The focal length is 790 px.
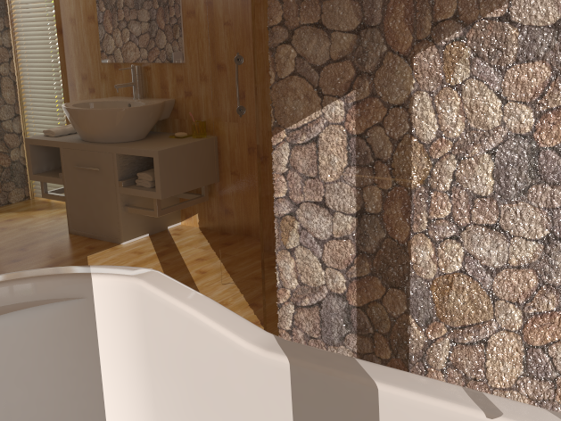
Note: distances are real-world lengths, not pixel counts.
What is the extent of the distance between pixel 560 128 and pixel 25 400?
157cm

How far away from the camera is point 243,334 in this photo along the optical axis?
169 cm

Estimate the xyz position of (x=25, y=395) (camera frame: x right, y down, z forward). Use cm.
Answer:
(-61, 44, 184)

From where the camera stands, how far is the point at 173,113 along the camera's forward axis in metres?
4.71

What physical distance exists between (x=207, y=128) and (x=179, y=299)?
2905mm

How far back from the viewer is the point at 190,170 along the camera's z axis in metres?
4.39

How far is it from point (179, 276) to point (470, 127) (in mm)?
1974

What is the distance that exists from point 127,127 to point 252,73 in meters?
1.16

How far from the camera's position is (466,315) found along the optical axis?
2502mm

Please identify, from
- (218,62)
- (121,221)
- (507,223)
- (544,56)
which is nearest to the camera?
(544,56)

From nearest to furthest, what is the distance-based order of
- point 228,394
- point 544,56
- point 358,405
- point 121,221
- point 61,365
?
point 358,405
point 228,394
point 61,365
point 544,56
point 121,221

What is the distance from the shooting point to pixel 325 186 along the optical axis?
270 cm

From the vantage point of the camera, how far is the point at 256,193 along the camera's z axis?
366cm

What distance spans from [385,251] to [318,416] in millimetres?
1107

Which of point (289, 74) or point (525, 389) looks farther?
point (289, 74)

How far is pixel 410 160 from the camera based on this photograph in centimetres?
249

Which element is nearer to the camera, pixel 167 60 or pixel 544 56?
pixel 544 56

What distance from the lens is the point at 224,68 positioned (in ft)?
11.4

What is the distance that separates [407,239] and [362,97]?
1.55ft

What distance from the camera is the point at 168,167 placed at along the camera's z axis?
4239 millimetres

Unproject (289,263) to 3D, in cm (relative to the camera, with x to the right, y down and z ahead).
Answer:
(3, 19, 286)

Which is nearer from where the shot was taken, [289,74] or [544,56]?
[544,56]

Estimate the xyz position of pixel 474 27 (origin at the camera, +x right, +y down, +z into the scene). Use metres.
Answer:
(0.54, -0.51, 2.29)
